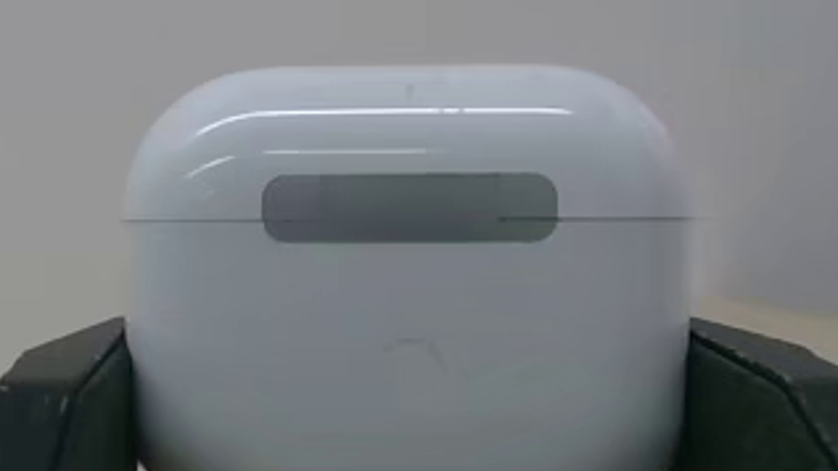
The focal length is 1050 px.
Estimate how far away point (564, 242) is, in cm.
8.5
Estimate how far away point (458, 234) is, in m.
0.086
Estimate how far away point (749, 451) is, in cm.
7.9
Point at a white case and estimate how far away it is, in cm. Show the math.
Location: (408, 302)
Endpoints: (130, 305), (685, 305)
Size in the image = 685 - 130 = 555 px
Real size ≈ 4.7 cm
Distance = focal length · real size / size in the image = 1050 · 4.7 / 555 = 8.9 cm
